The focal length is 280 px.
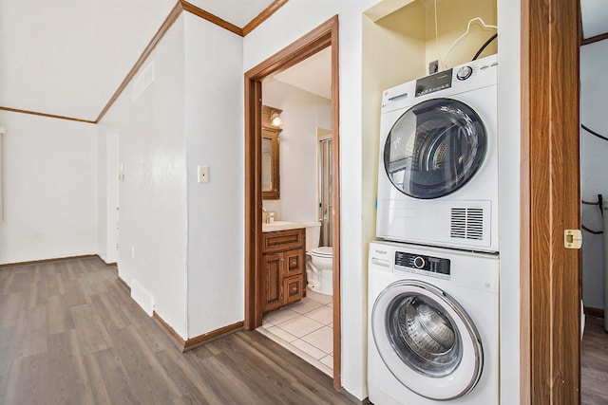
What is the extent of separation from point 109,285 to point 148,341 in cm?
186

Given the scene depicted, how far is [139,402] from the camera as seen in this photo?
149cm

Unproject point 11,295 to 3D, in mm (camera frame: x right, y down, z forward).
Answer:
(-3174, 1012, 3096)

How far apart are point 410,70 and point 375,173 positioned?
755mm

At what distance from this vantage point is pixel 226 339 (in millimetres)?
2162

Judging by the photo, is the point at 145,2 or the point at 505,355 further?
the point at 145,2

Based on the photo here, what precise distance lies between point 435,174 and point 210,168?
155 centimetres

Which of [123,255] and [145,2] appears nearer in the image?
[145,2]

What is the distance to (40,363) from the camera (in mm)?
1827

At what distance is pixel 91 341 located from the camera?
2.11m

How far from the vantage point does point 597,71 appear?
253 centimetres

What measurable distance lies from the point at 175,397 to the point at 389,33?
2325 mm

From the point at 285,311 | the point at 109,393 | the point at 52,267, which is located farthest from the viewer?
the point at 52,267

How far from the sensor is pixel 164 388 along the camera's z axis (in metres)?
1.60

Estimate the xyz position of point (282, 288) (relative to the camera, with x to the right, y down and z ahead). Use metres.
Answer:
(-0.20, 0.82, 2.69)

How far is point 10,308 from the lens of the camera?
2723mm

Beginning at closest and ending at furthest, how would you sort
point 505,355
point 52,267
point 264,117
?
point 505,355, point 264,117, point 52,267

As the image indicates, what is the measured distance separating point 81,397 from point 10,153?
15.3 feet

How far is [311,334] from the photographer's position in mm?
2244

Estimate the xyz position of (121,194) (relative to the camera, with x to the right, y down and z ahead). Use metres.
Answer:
(-2.36, -0.10, 3.67)

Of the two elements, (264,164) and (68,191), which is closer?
(264,164)

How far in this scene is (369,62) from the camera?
1.50 meters

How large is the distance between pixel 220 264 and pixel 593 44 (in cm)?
374
